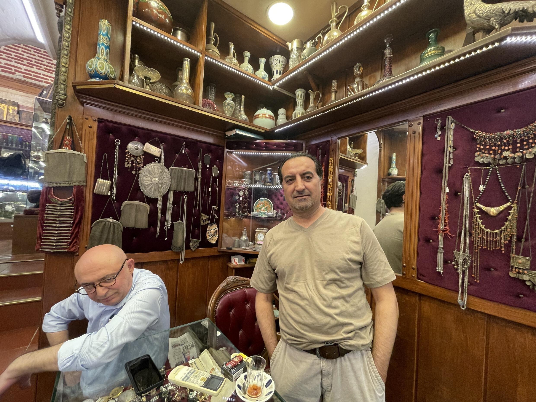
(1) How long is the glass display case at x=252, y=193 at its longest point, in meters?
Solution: 0.763
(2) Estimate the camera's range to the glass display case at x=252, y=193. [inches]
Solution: 65.7
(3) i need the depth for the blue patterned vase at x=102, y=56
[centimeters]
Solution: 106.3
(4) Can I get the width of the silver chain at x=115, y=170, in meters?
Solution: 0.016
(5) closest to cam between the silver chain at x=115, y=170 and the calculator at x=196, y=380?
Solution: calculator
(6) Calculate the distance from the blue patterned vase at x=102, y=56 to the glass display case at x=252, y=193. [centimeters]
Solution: 103.4
